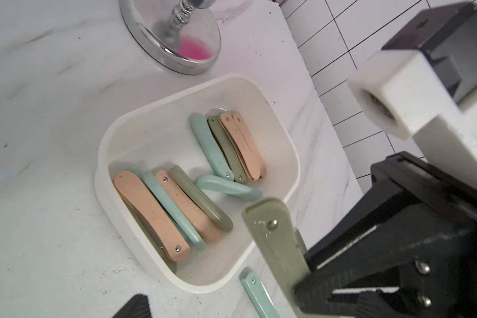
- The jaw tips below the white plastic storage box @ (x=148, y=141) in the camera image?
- Yes.
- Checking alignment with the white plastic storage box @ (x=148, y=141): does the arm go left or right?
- I'm going with left.
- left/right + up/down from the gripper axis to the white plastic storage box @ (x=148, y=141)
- Shift 10.7 cm left and 3.5 cm down.
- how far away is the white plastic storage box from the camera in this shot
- Close to 29.7 cm.
